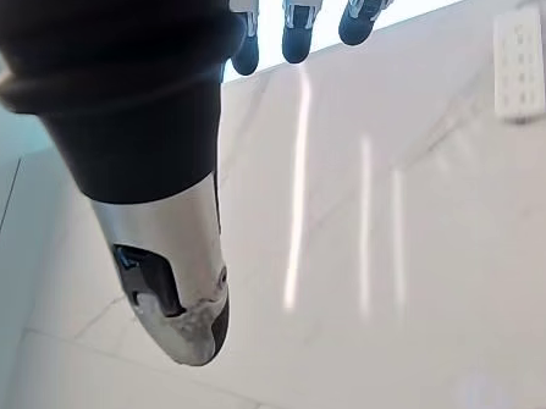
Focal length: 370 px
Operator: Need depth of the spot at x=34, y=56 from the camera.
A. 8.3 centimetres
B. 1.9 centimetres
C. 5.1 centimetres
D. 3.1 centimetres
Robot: C
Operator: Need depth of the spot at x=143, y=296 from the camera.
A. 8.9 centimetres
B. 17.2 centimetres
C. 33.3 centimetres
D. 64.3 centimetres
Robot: A
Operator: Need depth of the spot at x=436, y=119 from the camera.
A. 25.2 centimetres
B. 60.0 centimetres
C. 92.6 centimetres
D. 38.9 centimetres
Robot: B
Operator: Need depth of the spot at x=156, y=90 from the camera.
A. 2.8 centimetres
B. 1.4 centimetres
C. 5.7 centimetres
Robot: C
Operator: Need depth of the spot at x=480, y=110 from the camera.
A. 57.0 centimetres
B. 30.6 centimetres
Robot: A
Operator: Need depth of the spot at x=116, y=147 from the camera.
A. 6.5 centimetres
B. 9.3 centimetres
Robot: A
